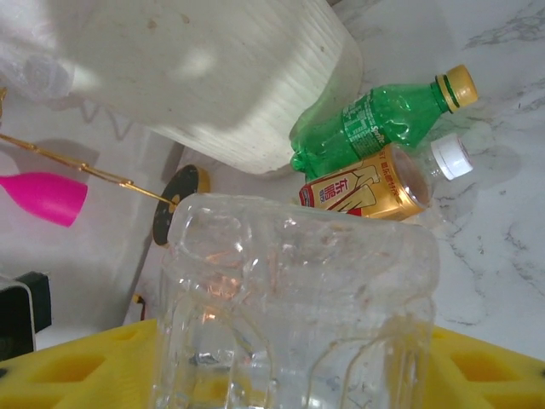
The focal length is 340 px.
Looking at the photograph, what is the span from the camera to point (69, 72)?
0.871 ft

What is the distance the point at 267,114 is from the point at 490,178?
0.650ft

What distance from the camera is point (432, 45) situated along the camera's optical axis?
324 mm

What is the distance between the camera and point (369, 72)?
37.6 cm

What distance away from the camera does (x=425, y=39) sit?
33.3 cm

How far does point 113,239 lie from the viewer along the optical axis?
26.95 inches

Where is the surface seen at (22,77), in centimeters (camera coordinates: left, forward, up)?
(20.3, 27.0, 10.6)

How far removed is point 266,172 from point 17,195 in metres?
0.41

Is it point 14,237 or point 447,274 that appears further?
point 14,237

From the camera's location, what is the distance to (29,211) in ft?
1.79

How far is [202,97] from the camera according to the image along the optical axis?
11.75 inches

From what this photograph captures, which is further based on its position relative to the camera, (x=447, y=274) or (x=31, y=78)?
(x=31, y=78)

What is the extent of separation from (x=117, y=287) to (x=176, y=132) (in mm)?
471

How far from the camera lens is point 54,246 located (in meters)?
0.61

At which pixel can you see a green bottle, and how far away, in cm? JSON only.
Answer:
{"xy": [375, 124], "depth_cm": 26.7}

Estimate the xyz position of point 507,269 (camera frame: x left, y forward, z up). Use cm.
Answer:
(-15.1, 21.3, -4.0)

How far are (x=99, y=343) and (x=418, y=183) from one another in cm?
22.3

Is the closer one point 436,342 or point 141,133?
point 436,342
